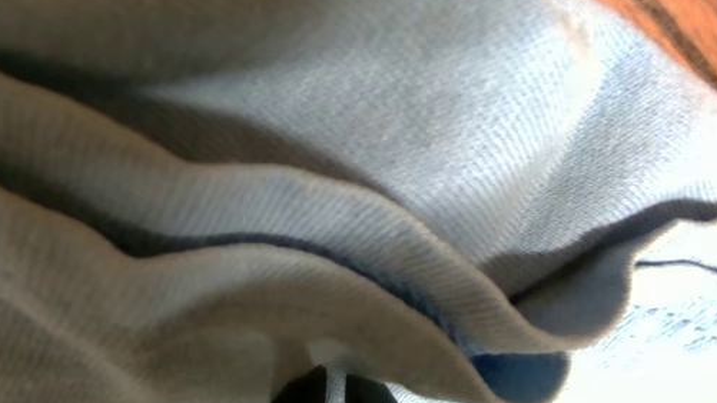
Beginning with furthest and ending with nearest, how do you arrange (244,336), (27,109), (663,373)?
(663,373), (244,336), (27,109)

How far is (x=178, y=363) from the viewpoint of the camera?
0.08 metres

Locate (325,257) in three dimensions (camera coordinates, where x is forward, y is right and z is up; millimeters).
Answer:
(84, -6, -10)

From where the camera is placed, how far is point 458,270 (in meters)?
0.09

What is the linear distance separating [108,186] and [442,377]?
0.227ft

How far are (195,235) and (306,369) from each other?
0.03m

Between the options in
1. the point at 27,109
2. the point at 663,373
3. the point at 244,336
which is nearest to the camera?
the point at 27,109

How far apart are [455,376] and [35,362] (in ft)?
0.26

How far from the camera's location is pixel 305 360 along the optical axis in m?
0.09

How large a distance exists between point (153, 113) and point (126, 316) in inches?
1.36

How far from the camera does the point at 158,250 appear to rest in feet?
0.26

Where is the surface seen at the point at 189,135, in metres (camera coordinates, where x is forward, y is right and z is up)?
(0.072, -0.027, 0.010)

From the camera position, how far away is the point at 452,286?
0.288ft

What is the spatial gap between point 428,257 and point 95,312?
58 mm

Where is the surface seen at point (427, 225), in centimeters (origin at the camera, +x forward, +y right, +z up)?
(8.4, 1.2, -0.4)

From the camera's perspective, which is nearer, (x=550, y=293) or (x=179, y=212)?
(x=179, y=212)

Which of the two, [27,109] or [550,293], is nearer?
[27,109]

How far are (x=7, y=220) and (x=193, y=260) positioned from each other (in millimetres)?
28

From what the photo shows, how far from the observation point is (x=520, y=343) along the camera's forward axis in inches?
3.63

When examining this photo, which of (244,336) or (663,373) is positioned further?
(663,373)

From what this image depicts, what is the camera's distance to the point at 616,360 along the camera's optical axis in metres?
0.11

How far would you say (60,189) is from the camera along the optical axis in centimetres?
7.1

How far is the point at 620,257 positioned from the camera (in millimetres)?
95
